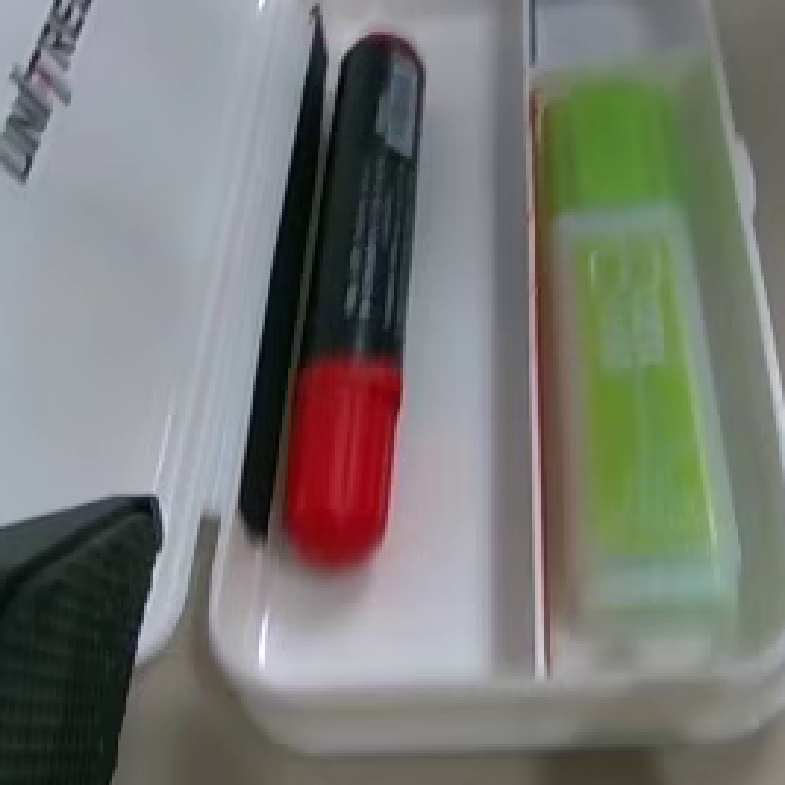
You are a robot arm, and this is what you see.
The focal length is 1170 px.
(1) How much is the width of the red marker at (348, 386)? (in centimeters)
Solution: Maybe 1.6 cm.
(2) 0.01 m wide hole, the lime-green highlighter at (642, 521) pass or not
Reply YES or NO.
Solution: NO.
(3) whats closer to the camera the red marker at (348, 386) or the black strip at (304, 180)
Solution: Looks like the red marker.
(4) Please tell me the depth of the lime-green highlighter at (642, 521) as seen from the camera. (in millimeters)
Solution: I'd say 165 mm.
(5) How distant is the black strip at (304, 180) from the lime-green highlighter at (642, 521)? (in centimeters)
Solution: approx 10.1 cm
